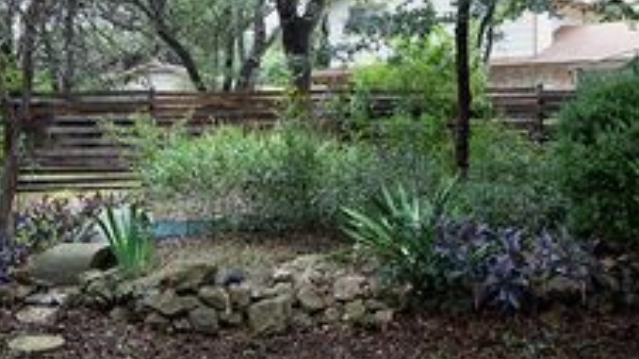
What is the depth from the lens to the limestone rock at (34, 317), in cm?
387.1
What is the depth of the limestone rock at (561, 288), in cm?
350.8
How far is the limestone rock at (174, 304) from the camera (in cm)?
379.2
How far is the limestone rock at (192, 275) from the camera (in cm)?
388.9
